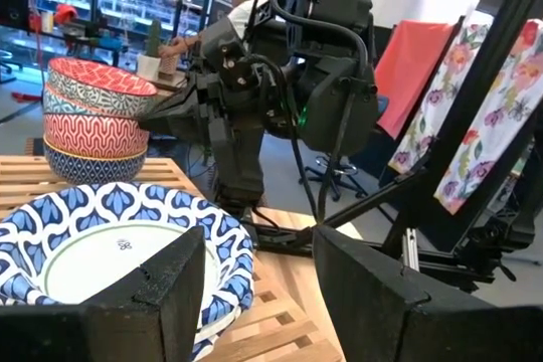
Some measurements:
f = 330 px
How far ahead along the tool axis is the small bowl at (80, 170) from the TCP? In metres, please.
About 0.253 m.

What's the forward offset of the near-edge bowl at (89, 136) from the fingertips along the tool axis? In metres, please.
About 0.247 m.

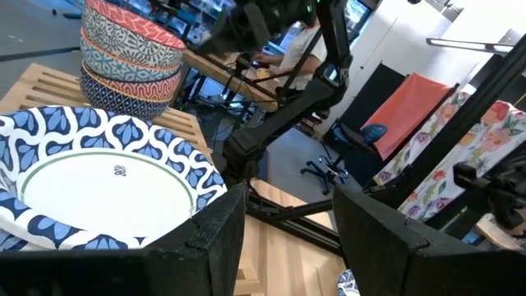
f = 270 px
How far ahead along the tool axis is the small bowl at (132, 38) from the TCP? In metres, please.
About 0.239 m.

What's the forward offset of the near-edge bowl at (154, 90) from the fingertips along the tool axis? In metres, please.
About 0.257 m.

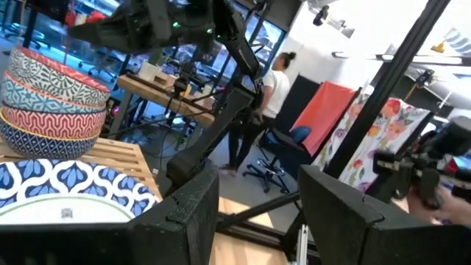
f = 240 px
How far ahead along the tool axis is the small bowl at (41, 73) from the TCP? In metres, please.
About 0.211 m.

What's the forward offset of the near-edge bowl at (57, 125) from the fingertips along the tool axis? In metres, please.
About 0.206 m.

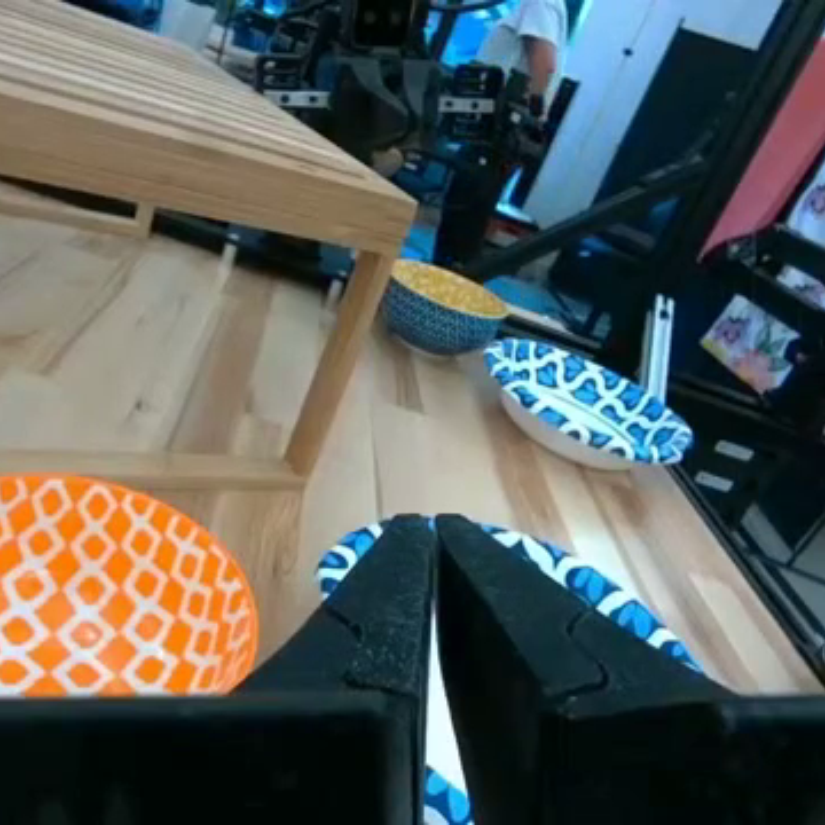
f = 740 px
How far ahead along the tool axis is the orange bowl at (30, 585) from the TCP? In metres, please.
About 0.126 m.

